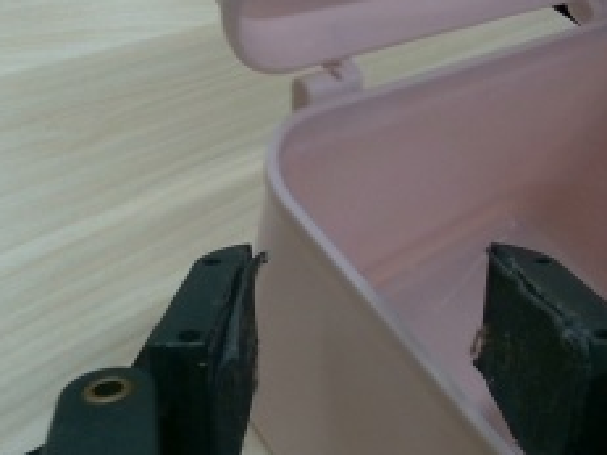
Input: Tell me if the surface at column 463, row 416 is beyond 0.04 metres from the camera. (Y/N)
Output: Y.
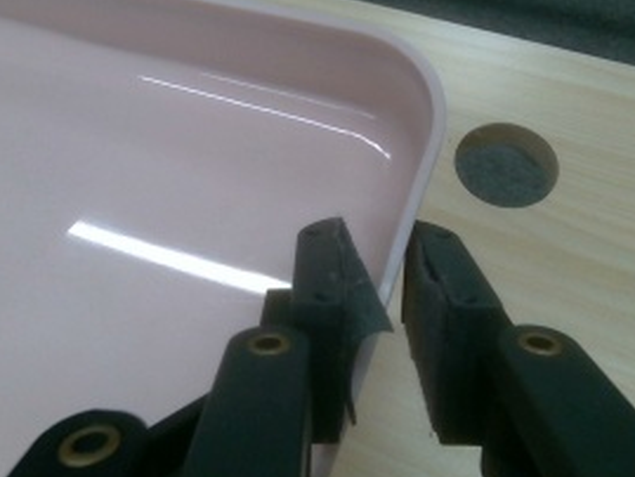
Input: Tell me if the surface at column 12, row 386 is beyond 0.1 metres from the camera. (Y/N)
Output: Y.
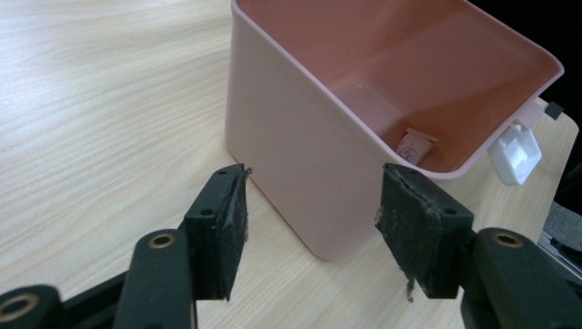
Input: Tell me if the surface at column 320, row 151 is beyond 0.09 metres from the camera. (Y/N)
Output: Y.
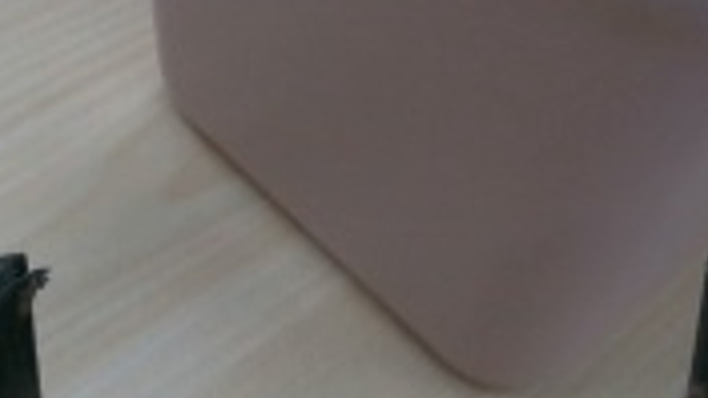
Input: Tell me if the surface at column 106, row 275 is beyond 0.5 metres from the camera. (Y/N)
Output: N.
